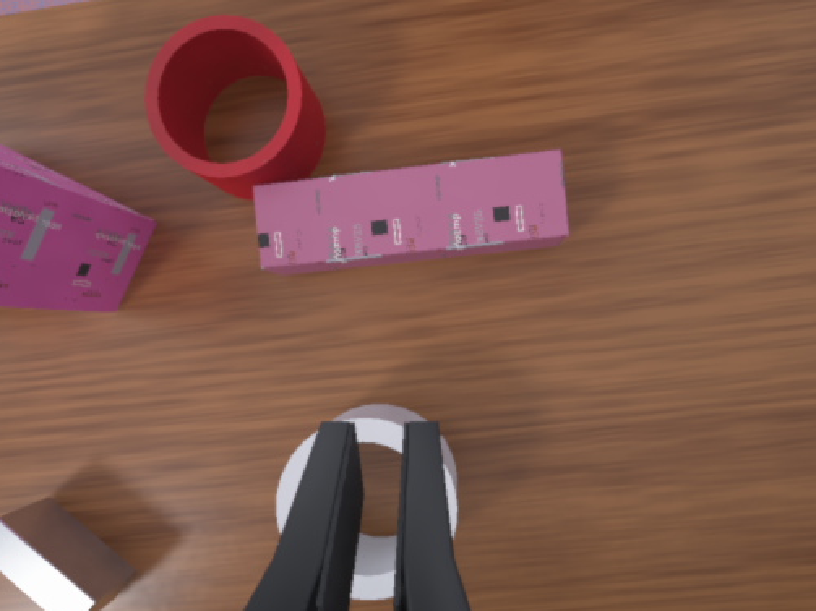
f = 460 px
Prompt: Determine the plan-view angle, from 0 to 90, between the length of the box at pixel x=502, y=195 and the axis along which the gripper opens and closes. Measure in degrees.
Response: ~5°

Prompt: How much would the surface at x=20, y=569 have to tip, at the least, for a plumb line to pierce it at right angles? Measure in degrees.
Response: ~0°

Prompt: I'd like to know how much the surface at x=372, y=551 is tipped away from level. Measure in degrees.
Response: ~90°

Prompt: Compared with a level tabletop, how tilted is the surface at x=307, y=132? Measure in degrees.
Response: ~90°

